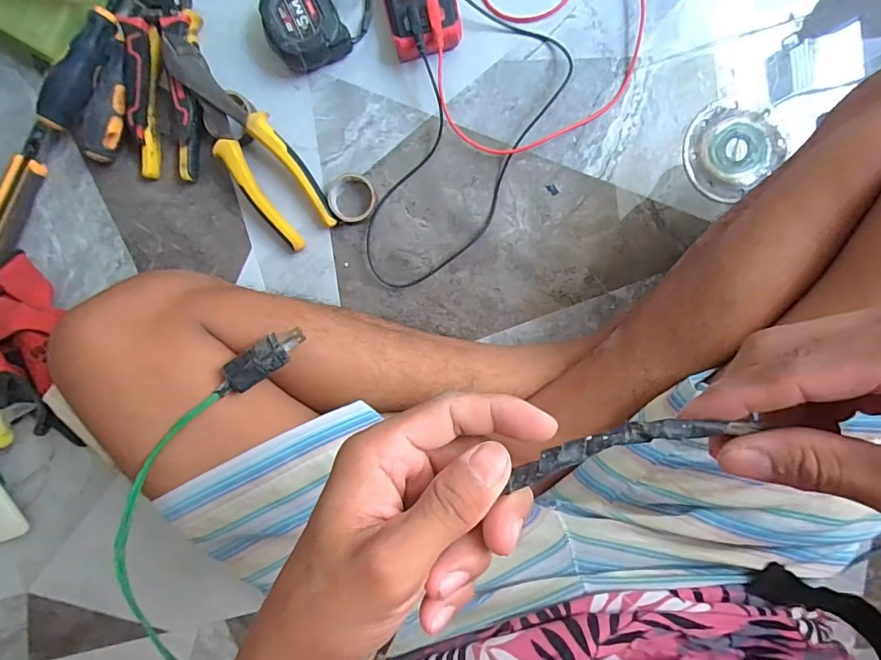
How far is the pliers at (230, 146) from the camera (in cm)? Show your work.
Opposite edges: (181, 36), (326, 226)
Actual size parallel to the image plane ≈ 21.5 cm
Apparent size = √((326 - 181)² + (226 - 36)²) = 239 px
Focal length ≈ 470 px
Depth = focal length × actual size / apparent size = 470 × 21.5 / 239 = 42.3 cm
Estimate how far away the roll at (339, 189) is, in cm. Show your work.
Opposite edges: (351, 173), (351, 224)
Actual size parallel to the image plane ≈ 4.7 cm
Apparent size = 224 - 173 = 51 px
Depth = focal length × actual size / apparent size = 470 × 4.7 / 51 = 43.3 cm
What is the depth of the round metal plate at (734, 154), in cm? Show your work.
Opposite edges: (682, 154), (787, 154)
Actual size parallel to the image plane ≈ 9.5 cm
Apparent size = 787 - 682 = 105 px
Depth = focal length × actual size / apparent size = 470 × 9.5 / 105 = 42.5 cm
